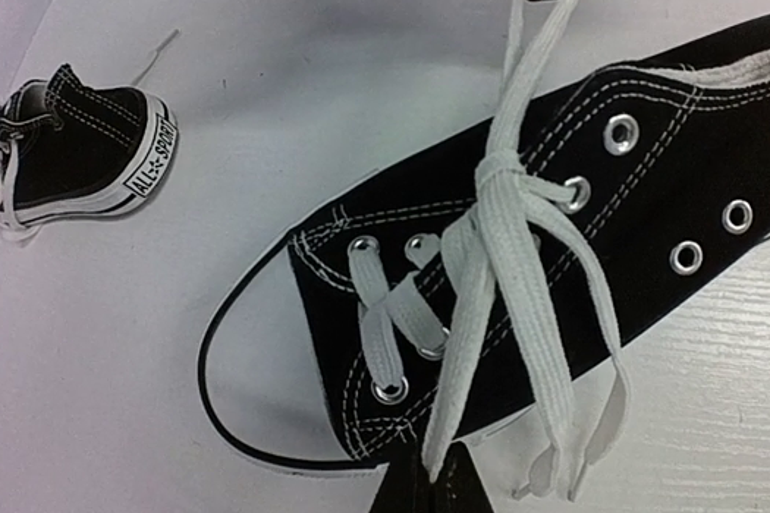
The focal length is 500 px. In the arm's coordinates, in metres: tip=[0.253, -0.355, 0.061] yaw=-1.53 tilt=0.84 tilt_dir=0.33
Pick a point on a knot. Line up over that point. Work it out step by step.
Knot: pixel (500, 169)
Where the gripper would land: (494, 429)
Error right in the picture ≈ 0.015 m
Error up in the picture ≈ 0.059 m
Picture right, in the arm's axes = (cos(yaw), sin(yaw)) = (cos(-1.53), sin(-1.53)) = (0.041, -0.999)
Picture up, in the arm's axes = (-sin(yaw), cos(yaw)) = (0.999, 0.041)
Move = error right * picture right + error up * picture up = 0.015 * (0.041, -0.999) + 0.059 * (0.999, 0.041) = (0.060, -0.013) m
Target = tip + move = (0.253, -0.355) + (0.060, -0.013) = (0.313, -0.368) m
Length of the move = sqrt(0.060^2 + (-0.013)^2) = 0.061 m
Lined up before moving (within 0.02 m)? 0.061 >= 0.02, so no
